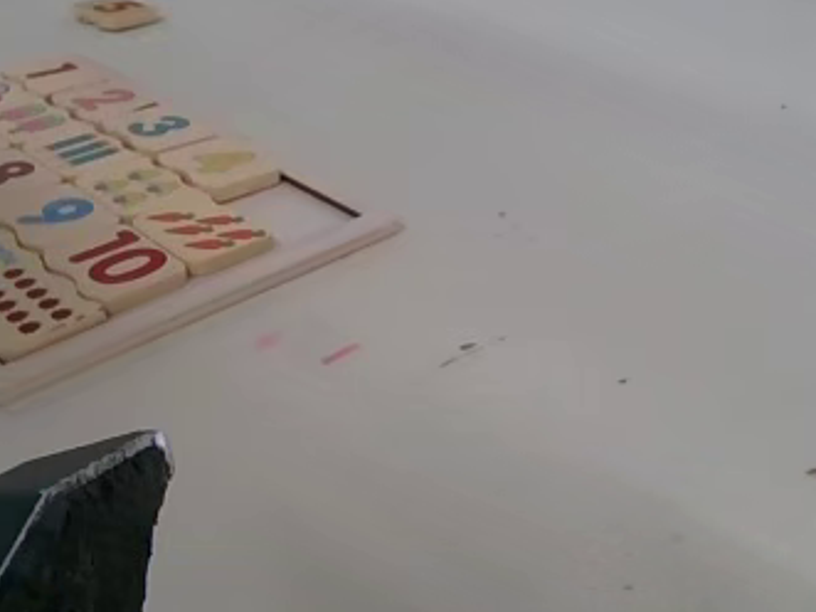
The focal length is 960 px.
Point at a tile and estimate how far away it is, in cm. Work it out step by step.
Position in the image: (114, 11)
Edges: (75, 14), (159, 14)
Size in the image = 159 - 75 = 84 px
True size ≈ 3.8 cm
Distance from the camera = focal length · true size / size in the image = 960 · 3.8 / 84 = 43.4 cm
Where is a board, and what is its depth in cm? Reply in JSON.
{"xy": [65, 208], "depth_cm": 28.5}
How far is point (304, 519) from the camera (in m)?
0.190
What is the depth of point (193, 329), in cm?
24.1
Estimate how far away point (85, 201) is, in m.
0.288
